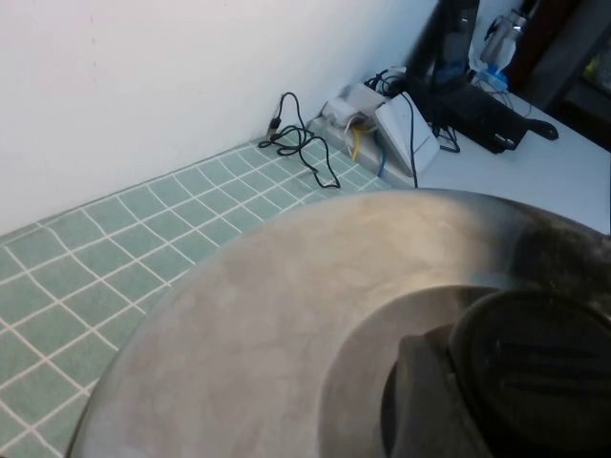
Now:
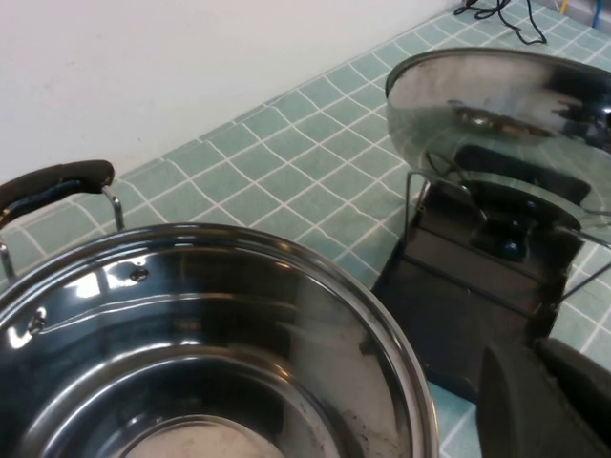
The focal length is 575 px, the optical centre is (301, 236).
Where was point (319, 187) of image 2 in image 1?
[94, 336]
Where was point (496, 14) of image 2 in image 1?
[297, 153]
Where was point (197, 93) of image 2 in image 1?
out of view
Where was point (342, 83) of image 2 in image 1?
[136, 206]
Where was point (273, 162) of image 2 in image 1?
[39, 299]
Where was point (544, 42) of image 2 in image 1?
[338, 186]
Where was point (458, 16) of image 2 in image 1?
[262, 149]
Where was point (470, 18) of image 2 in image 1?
[273, 153]
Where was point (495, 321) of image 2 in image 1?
out of view
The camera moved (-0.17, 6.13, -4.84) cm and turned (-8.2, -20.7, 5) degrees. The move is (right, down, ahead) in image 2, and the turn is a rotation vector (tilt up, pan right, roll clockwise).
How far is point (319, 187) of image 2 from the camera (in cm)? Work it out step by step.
Same point in image 1: (94, 336)
Lens distortion: small
With the camera's turn undone = (94, 336) rotated by (8.2, 20.7, -5) degrees = (317, 256)
Shift in y = 256 - 187 = 69 px
Pixels from centre = 256 - 236 = 20 px
Depth = (focal length * move down - pixels from centre * move ahead) / shift = (575 * 6.13 - 20 * (-4.84)) / 69 = (3524.75 - (-96.8)) / 69 = 3621.55 / 69 = 52.5 cm
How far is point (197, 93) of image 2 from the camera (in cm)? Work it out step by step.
Same point in image 1: out of view, so can't triangulate
Estimated depth ~ 51.9 cm
